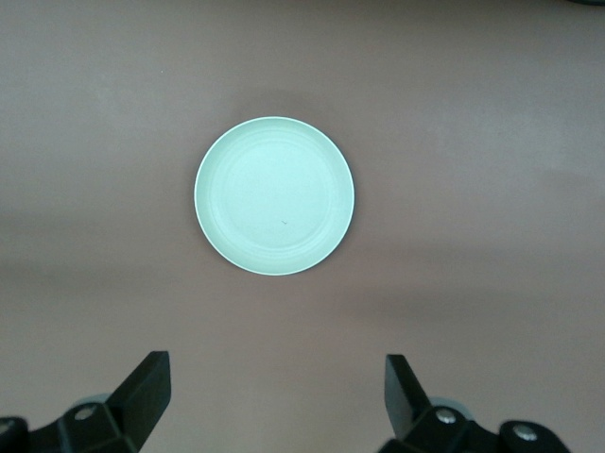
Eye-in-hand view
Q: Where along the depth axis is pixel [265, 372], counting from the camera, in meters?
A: Roughly 0.586 m
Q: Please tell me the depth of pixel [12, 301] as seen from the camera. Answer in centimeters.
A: Roughly 55.4 cm
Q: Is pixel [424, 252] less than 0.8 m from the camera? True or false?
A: True
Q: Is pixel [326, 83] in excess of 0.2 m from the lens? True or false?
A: True
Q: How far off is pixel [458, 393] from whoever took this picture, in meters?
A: Roughly 0.601 m
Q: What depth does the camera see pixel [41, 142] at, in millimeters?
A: Roughly 517 mm
